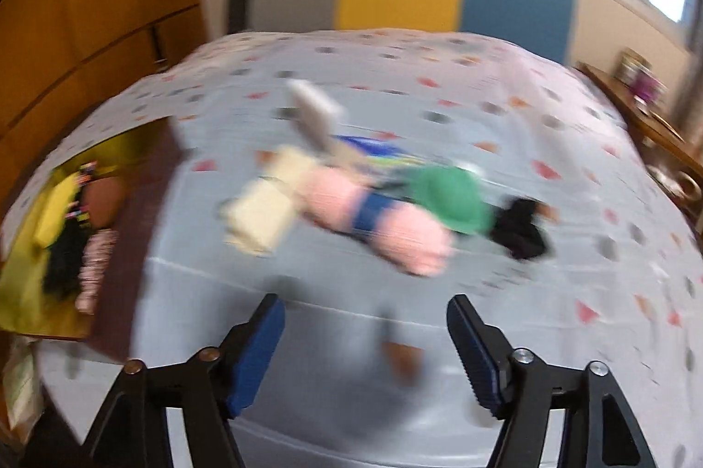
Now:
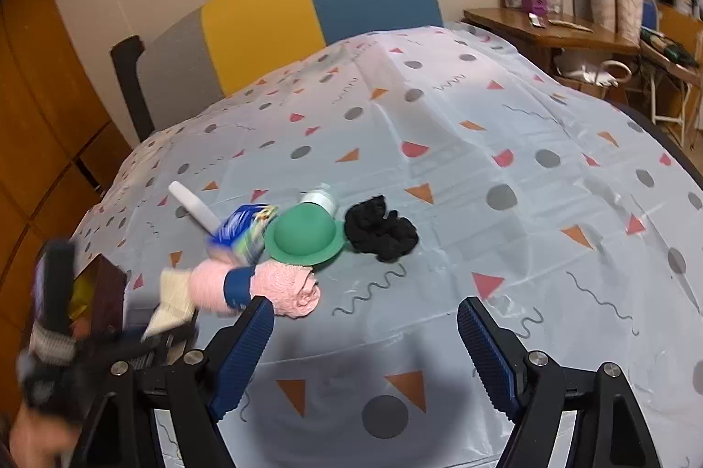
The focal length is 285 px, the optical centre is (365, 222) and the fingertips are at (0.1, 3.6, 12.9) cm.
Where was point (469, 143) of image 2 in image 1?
[588, 189]
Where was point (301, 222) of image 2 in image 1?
[459, 184]
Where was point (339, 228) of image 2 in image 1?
[483, 209]
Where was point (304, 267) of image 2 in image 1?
[443, 229]
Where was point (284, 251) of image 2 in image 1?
[435, 202]
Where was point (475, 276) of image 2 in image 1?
[578, 303]
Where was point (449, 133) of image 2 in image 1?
[575, 172]
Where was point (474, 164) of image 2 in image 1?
[590, 210]
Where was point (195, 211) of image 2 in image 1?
[329, 118]
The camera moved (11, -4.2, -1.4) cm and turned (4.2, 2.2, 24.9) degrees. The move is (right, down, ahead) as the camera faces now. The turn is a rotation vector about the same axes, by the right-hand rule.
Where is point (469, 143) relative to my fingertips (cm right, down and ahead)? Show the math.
Match in image 1: (588, 189)
Lens distortion: too large to triangulate
Depth: about 29.1 cm
Right of the camera: about 11.5 cm
Down from the camera: about -8.8 cm
Offset = (right, down, depth) - fingertips = (11.5, -8.8, 29.1) - (0.1, 3.6, 12.9) = (11.4, -12.4, 16.2) cm
Would the fingertips close on that exact spot? no
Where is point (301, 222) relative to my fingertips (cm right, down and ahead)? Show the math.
Match in image 1: (459, 184)
Lens distortion: small
With the camera's turn undone = (459, 184) rotated by (-4.2, -2.2, -24.9) degrees = (427, 172)
Shift in x = 427 - 301 = 126 px
Pixels from centre = 427 - 365 = 62 px
Depth = (focal length * move right - pixels from centre * move ahead) / shift = (285 * 11 - 62 * (-1.4)) / 126 = (3135 - (-86.8)) / 126 = 3221.8 / 126 = 25.6 cm
Right of the camera = (x - centre x) * depth / focal length = (301 - 365) * 25.6 / 285 = -5.7 cm
Down from the camera = (y - centre y) * depth / focal length = (222 - 222) * 25.6 / 285 = 0.0 cm
Offset = (right, down, depth) - fingertips = (-5.7, 0.0, 25.6) - (0.1, 3.6, 12.9) = (-5.8, -3.6, 12.7) cm
Would the fingertips close on that exact spot? no
